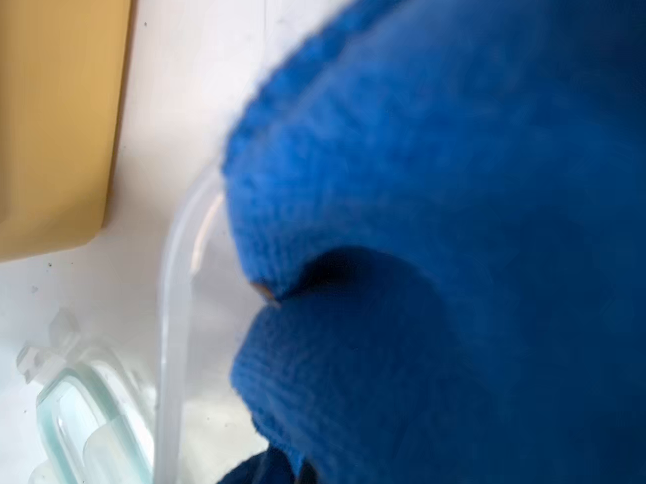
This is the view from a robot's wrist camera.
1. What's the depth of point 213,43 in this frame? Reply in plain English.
The distance from the camera to point 213,43 is 111 millimetres.
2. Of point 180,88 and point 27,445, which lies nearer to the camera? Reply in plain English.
In the comparison between point 180,88 and point 27,445, the closer to the camera is point 180,88.
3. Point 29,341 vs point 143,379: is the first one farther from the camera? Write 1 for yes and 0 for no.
1
